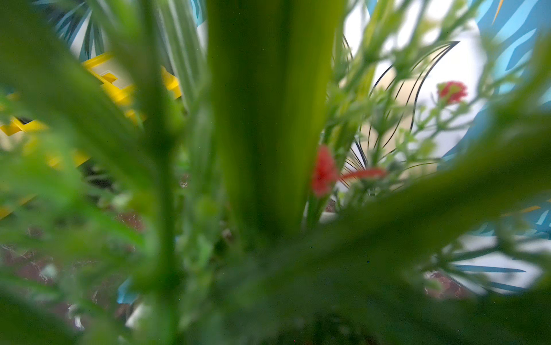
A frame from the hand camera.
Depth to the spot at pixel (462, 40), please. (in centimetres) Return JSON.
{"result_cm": 21.5}

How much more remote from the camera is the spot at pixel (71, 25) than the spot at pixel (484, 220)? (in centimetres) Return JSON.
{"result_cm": 31.5}

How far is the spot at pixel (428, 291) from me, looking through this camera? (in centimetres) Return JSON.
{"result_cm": 6.1}

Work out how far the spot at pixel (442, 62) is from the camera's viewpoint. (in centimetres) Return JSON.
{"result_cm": 23.4}

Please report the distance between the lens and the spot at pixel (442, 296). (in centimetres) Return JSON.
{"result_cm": 6.2}

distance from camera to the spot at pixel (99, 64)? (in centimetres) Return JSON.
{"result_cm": 39.1}

